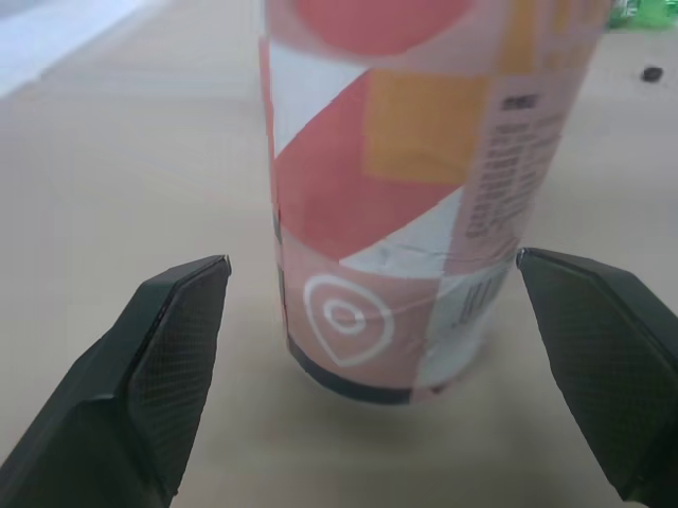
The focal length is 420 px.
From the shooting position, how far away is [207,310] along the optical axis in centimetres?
8.3

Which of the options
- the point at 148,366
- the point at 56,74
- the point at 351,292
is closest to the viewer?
the point at 148,366

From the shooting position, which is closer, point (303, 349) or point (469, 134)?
point (469, 134)

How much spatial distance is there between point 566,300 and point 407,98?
48 millimetres

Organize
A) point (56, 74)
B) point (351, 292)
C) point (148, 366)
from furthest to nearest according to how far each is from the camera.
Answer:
point (56, 74), point (351, 292), point (148, 366)

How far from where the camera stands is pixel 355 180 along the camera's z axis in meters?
0.073

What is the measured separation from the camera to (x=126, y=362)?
5.9 cm

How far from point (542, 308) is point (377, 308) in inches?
1.32

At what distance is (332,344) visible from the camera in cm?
9.7

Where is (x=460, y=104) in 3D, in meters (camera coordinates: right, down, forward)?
(0.018, -0.022, 0.063)

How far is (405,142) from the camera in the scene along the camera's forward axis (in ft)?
0.221

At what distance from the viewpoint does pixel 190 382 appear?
0.073 meters

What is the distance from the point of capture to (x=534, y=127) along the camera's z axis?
0.069 meters

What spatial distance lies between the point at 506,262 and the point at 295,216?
0.155 ft

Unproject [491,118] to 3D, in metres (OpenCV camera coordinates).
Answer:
(0.023, -0.021, 0.065)

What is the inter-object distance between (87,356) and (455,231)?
0.064 metres

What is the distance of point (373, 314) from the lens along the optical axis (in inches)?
3.51

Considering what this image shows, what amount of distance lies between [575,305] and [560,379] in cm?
1.6

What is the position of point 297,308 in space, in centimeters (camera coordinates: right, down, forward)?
(-1.1, 1.3, 9.9)

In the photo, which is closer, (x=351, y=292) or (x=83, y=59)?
(x=351, y=292)

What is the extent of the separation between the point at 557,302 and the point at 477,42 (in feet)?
0.167

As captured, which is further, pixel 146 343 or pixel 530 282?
pixel 530 282

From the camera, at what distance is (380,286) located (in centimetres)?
8.5
